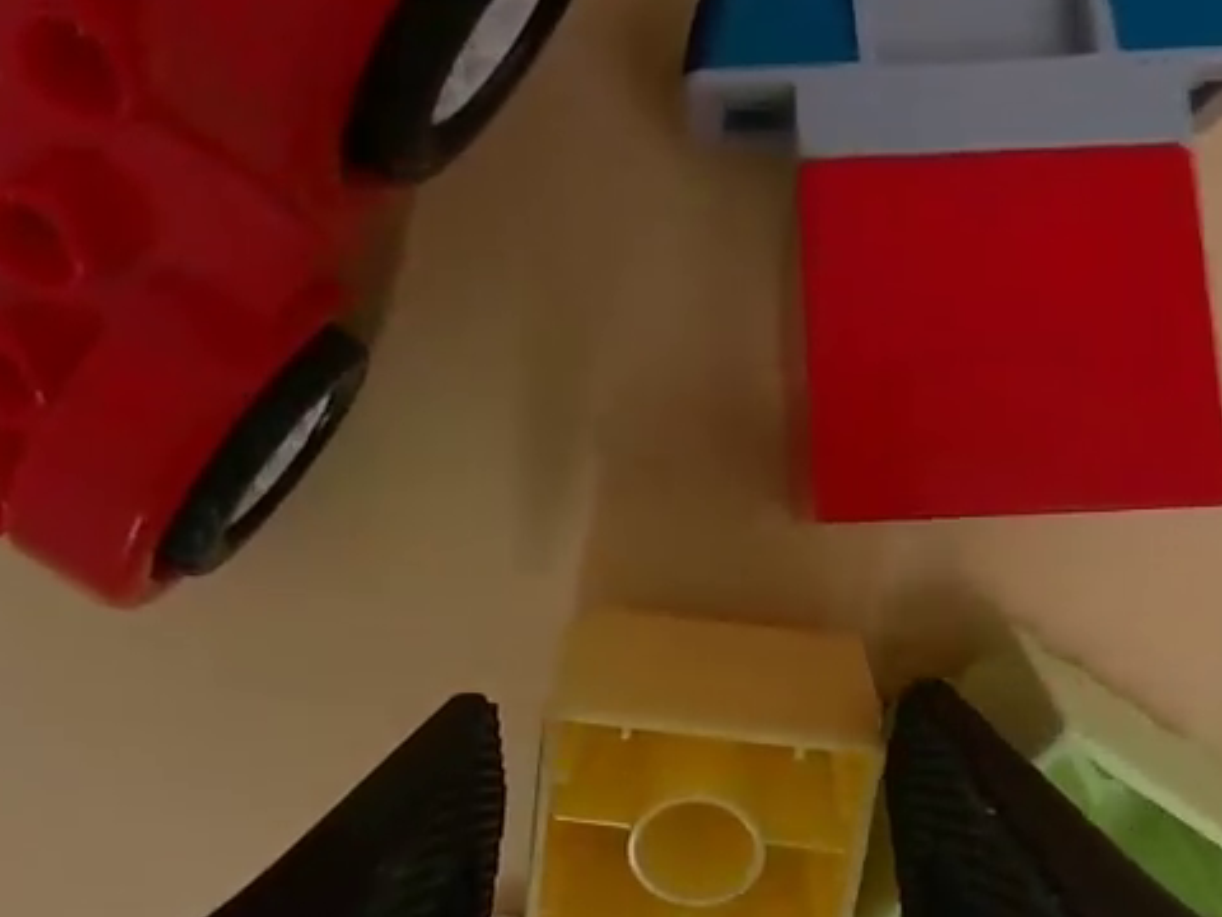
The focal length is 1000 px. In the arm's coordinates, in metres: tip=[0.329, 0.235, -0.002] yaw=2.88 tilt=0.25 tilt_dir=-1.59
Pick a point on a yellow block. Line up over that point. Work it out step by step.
Yellow block: pixel (701, 854)
Going straight down, the gripper lands at: (701, 742)
Offset right in the picture ≈ 0.000 m
Offset up in the picture ≈ -0.012 m
Picture right, in the arm's axes = (cos(yaw), sin(yaw)) = (cos(2.88), sin(2.88)) = (-0.966, 0.259)
Picture up, in the arm's axes = (-sin(yaw), cos(yaw)) = (-0.259, -0.966)
Move = offset right × picture right + offset up × picture up = 0.000 × (-0.966, 0.259) + (-0.012) × (-0.259, -0.966) = (0.003, 0.012) m
Goal = tip + move = (0.329, 0.235) + (0.003, 0.012) = (0.332, 0.247) m
Length of the move = √(0.003² + 0.012²) = 0.012 m
Lined up before the move (within 0.02 m)? 0.012 < 0.02, so yes
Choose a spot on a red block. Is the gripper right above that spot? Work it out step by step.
Red block: pixel (1019, 334)
Going straight down, the gripper lands at: (701, 742)
Offset right in the picture ≈ 0.026 m
Offset up in the picture ≈ 0.040 m
Picture right, in the arm's axes = (cos(yaw), sin(yaw)) = (cos(2.88), sin(2.88)) = (-0.966, 0.259)
Picture up, in the arm's axes = (-sin(yaw), cos(yaw)) = (-0.259, -0.966)
Move = offset right × picture right + offset up × picture up = 0.026 × (-0.966, 0.259) + 0.040 × (-0.259, -0.966) = (-0.035, -0.032) m
Goal = tip + move = (0.329, 0.235) + (-0.035, -0.032) = (0.294, 0.203) m
Length of the move = √((-0.035)² + (-0.032)²) = 0.047 m
Lined up (within 0.02 m)? 0.047 ≥ 0.02, so no
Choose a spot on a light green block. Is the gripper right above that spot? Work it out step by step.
Light green block: pixel (1146, 793)
Going straight down, the gripper lands at: (701, 742)
Offset right in the picture ≈ 0.041 m
Offset up in the picture ≈ -0.003 m
Picture right, in the arm's axes = (cos(yaw), sin(yaw)) = (cos(2.88), sin(2.88)) = (-0.966, 0.259)
Picture up, in the arm's axes = (-sin(yaw), cos(yaw)) = (-0.259, -0.966)
Move = offset right × picture right + offset up × picture up = 0.041 × (-0.966, 0.259) + (-0.003) × (-0.259, -0.966) = (-0.039, 0.014) m
Goal = tip + move = (0.329, 0.235) + (-0.039, 0.014) = (0.290, 0.249) m
Length of the move = √((-0.039)² + 0.014²) = 0.041 m
Lined up (within 0.02 m)? 0.041 ≥ 0.02, so no
